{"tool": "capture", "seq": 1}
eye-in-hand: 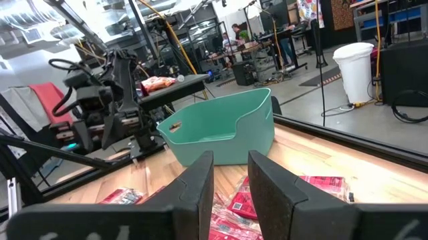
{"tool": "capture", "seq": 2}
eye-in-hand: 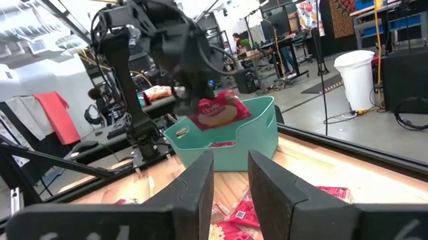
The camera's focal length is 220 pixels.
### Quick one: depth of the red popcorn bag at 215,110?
53.7 cm

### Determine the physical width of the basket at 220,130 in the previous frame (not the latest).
25.9 cm

